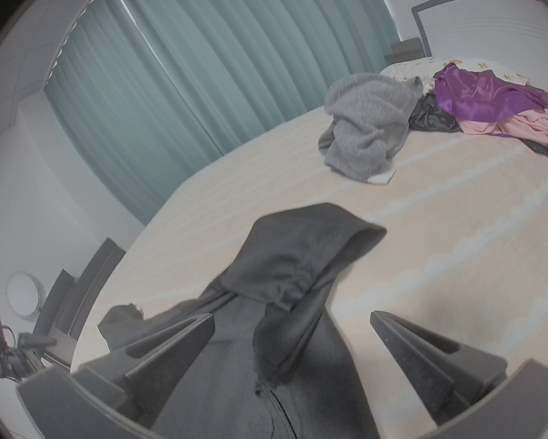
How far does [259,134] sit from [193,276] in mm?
1320

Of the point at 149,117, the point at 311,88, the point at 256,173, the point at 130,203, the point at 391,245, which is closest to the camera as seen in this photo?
the point at 391,245

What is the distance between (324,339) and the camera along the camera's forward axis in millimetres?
97

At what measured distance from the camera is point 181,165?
59.74 inches

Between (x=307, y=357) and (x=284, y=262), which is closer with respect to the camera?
(x=307, y=357)

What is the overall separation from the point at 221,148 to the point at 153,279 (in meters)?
1.32

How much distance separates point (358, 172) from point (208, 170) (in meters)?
0.99

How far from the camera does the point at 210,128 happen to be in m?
1.29

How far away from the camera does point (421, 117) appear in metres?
0.22

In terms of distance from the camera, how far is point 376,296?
4.16 inches

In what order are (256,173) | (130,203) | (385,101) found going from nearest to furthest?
(385,101), (256,173), (130,203)

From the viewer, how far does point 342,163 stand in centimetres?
21.4

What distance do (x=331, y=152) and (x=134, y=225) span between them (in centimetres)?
260.6

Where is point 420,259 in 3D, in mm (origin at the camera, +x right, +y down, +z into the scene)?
(115, 30, 104)

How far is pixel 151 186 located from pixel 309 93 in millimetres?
1790

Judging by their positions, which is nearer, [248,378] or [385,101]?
[248,378]

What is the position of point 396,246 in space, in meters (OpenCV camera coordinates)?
(0.104, 0.022, 0.124)

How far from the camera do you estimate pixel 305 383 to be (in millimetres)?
81

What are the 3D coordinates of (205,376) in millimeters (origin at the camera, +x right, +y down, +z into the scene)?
(-67, 142, 116)

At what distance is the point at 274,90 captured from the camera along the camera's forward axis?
1091 mm

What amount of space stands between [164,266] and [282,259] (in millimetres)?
320

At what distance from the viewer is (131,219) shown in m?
1.93

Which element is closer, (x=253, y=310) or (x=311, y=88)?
(x=253, y=310)
